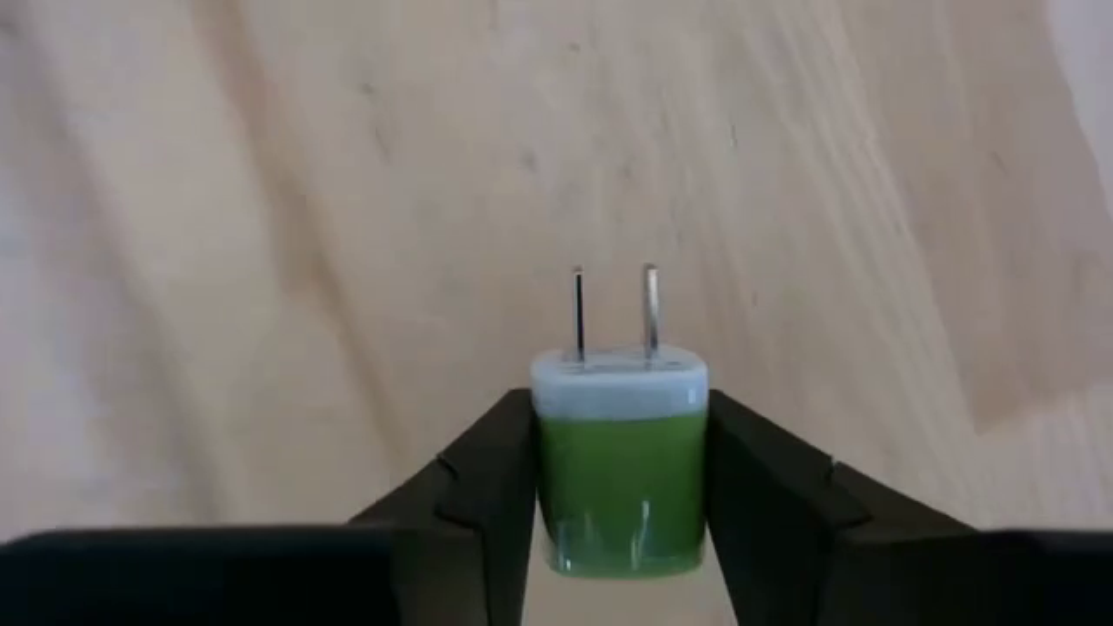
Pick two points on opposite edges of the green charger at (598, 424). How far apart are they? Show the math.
True span ≈ 2.6 cm
Edges: (539, 428), (706, 418)
Apparent span = √((706 − 539)² + (428 − 418)²) = 167 px
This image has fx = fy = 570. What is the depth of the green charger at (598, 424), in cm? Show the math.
Distance from the camera = focal length × true span ÷ apparent span = 570 × 2.6 ÷ 167 = 8.9 cm
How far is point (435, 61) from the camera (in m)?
0.13
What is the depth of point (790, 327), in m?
0.14
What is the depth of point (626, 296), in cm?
13.5
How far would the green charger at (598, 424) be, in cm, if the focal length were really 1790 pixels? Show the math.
Distance from the camera = focal length × true span ÷ apparent span = 1790 × 2.6 ÷ 167 = 27.9 cm
